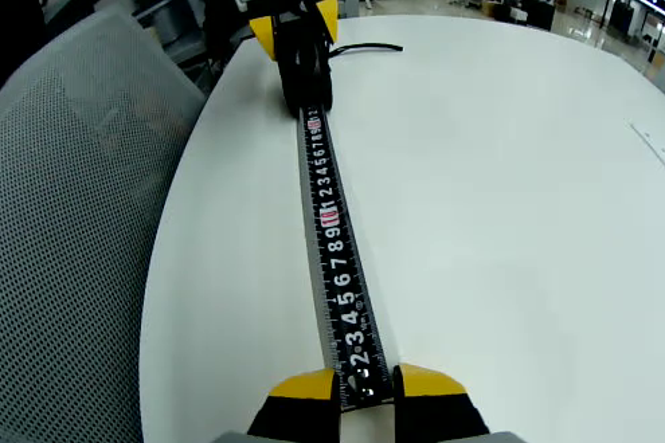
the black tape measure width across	2.8 centimeters
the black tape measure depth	13.3 centimeters
